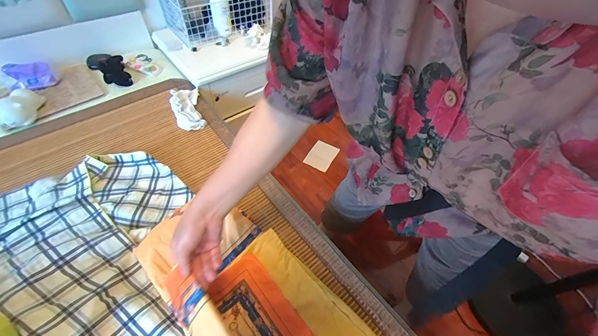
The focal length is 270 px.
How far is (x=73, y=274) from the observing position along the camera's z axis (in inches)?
20.85

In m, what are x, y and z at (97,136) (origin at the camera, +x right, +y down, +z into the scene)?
(-0.616, -0.098, 0.823)

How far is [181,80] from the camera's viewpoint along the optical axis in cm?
101.3

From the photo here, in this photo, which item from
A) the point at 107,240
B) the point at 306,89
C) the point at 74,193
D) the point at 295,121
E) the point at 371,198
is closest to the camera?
the point at 306,89

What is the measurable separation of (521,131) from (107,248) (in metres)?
0.72

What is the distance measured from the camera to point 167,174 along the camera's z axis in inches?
29.16

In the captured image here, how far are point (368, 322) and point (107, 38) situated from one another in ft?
4.25

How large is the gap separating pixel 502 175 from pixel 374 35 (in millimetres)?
164

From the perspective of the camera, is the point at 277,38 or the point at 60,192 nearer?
the point at 277,38

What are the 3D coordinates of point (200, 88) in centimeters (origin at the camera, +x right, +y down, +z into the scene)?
(-35.6, -28.7, 96.8)

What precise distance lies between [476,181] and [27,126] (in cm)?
116.2

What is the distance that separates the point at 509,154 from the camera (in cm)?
21.9

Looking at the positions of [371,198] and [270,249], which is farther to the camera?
[270,249]

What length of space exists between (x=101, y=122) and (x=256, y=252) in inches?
27.03

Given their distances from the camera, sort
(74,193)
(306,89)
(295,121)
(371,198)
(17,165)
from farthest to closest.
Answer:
(17,165), (74,193), (371,198), (295,121), (306,89)

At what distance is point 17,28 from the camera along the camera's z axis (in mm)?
909

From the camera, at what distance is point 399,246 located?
3.817 ft

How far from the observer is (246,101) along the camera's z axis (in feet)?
3.85

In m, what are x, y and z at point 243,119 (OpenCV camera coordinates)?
(-0.249, -0.216, 1.194)

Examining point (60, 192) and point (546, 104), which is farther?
point (60, 192)

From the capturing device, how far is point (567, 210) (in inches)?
6.85

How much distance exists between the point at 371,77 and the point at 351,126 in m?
0.07

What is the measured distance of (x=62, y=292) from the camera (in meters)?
0.51
